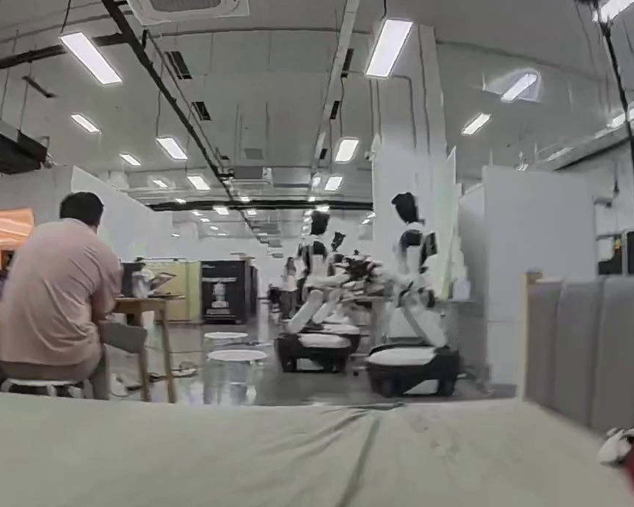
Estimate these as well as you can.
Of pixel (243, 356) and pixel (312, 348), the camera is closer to pixel (243, 356).
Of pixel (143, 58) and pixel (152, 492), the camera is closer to pixel (152, 492).
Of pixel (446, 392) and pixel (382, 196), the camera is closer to pixel (446, 392).
